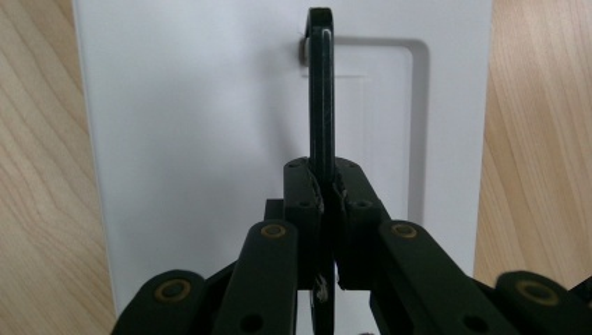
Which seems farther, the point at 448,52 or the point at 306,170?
the point at 448,52

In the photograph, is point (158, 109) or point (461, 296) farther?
point (158, 109)

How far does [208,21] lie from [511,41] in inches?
6.62

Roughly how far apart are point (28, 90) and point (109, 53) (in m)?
0.037

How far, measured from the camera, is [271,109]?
153 mm

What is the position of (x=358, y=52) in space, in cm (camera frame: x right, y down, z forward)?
(3.2, -5.9, 15.7)

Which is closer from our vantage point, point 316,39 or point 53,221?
point 316,39

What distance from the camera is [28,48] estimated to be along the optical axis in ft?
0.422

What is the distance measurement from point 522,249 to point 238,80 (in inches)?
8.23

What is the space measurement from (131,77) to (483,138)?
19.3 centimetres

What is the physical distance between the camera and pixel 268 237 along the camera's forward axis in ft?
0.230

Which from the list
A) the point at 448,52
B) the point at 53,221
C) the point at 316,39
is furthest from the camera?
the point at 448,52

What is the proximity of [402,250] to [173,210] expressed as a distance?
12.0 cm

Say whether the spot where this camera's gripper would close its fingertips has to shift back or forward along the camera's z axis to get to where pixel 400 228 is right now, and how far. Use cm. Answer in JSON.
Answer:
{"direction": "back", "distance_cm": 3.8}

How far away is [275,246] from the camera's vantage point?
6.7 cm

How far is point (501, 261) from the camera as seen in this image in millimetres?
197

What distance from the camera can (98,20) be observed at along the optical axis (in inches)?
5.20

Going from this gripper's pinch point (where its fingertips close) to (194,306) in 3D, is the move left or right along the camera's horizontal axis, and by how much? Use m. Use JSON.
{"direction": "left", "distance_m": 0.027}

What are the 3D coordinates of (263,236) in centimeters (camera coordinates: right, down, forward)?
(-0.7, 1.6, 7.0)

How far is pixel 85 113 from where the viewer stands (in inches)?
5.38

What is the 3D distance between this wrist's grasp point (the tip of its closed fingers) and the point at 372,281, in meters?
0.043

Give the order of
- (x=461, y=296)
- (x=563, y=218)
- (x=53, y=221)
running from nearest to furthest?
(x=461, y=296) < (x=53, y=221) < (x=563, y=218)

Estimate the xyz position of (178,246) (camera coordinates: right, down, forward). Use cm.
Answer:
(-6.0, 4.0, 15.4)

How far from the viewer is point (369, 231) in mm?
76

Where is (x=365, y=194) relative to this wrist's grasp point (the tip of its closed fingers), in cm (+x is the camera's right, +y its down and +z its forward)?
(1.0, 0.1, -2.9)

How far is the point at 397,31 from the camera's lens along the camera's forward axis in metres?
0.159

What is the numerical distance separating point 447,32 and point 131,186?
0.183m
